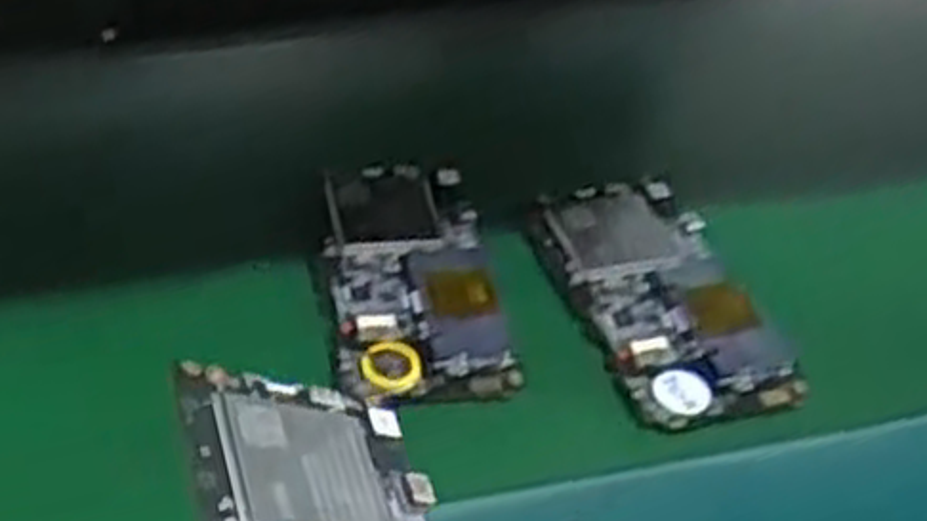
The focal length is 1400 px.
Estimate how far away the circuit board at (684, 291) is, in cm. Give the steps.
Endpoints: (590, 186), (734, 418)
Physical span ≈ 10.3 cm
Apparent span = √((734 - 590)² + (418 - 186)²) = 273 px
Depth = focal length × physical span / apparent span = 1400 × 10.3 / 273 = 52.8 cm
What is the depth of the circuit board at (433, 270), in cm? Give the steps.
Endpoints: (415, 165), (415, 402)
Physical span ≈ 8.9 cm
Apparent span = 402 - 165 = 237 px
Depth = focal length × physical span / apparent span = 1400 × 8.9 / 237 = 52.6 cm
